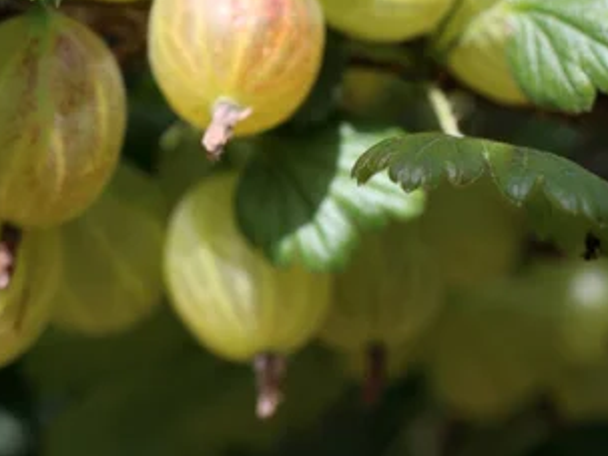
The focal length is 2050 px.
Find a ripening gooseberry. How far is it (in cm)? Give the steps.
Location: (235, 284)
Endpoints: (179, 203), (285, 354)
Size in pixels = sqrt((285 - 179)^2 + (354 - 203)^2) = 184 px
Real size: about 2.1 cm
Depth = focal length * real size / size in pixels = 2050 * 2.1 / 184 = 23.4 cm
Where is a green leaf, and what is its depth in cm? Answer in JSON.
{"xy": [522, 181], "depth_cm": 19.8}
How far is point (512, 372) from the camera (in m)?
0.317
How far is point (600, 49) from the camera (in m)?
0.221
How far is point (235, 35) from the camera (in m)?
0.210
